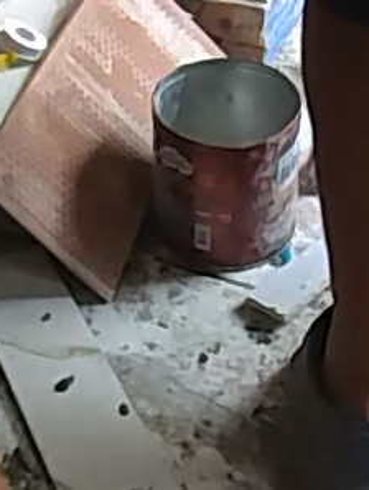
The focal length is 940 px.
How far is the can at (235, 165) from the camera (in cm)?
95.4
